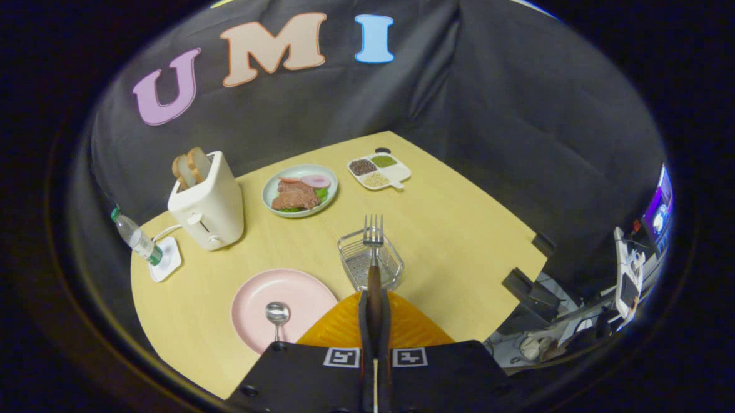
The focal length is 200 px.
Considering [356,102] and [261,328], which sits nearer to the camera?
[261,328]

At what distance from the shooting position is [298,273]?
329mm

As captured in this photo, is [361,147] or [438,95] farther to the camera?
[438,95]

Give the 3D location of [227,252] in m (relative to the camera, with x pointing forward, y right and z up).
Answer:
(0.376, -0.321, -0.115)

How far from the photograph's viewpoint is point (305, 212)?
1.462ft

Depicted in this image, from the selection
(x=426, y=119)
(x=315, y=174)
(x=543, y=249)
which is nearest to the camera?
(x=543, y=249)

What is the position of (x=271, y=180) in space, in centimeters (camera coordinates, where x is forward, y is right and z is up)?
(52.8, -26.9, 8.4)

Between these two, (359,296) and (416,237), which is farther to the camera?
(416,237)

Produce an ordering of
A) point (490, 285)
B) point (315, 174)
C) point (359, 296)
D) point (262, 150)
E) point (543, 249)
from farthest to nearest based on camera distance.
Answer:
point (262, 150), point (315, 174), point (543, 249), point (490, 285), point (359, 296)

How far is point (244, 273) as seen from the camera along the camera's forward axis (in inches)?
13.57

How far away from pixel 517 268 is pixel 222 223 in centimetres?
63.2

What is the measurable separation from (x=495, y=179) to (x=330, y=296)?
93.8cm

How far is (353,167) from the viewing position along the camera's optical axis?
594 millimetres

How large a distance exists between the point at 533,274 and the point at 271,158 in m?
0.931

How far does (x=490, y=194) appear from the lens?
0.918 meters

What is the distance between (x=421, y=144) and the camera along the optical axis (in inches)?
39.64

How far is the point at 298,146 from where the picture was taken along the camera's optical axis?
735 mm

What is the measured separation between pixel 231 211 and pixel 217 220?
0.167ft

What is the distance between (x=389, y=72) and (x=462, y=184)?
58.2 centimetres

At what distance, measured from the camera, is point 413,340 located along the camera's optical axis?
0.070 m

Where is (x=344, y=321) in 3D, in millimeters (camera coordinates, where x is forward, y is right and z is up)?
(91, -13, -69)

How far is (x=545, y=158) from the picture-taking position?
582mm

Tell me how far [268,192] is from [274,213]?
8.2cm
